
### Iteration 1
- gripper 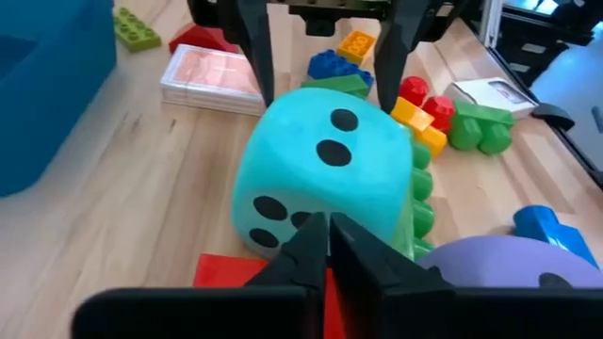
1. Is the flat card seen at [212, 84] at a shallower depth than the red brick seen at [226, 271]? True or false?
False
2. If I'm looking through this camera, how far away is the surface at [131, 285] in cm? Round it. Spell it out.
Sixteen centimetres
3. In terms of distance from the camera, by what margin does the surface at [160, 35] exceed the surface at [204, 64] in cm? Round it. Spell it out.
Five centimetres

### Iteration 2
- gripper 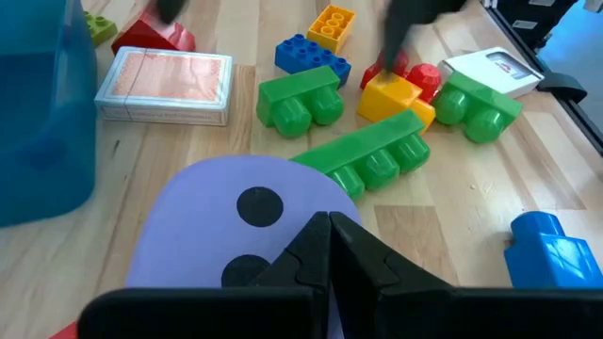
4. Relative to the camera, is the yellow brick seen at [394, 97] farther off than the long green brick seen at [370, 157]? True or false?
True

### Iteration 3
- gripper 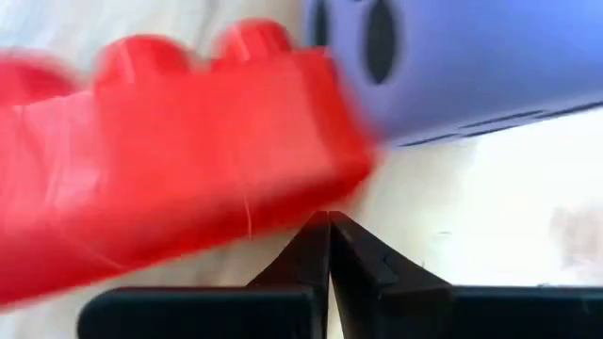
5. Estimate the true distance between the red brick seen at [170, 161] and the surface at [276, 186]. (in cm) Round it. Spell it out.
Three centimetres
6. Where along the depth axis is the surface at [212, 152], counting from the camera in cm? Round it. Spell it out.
Nine centimetres
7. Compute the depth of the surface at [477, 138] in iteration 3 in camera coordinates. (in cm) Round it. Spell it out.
Thirteen centimetres
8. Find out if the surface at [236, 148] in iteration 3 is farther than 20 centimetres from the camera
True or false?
False
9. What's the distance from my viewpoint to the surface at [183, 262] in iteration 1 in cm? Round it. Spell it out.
Eighteen centimetres
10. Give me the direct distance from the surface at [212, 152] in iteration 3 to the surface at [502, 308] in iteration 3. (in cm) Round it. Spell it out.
Eight centimetres
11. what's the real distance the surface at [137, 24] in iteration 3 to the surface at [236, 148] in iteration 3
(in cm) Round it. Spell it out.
Six centimetres
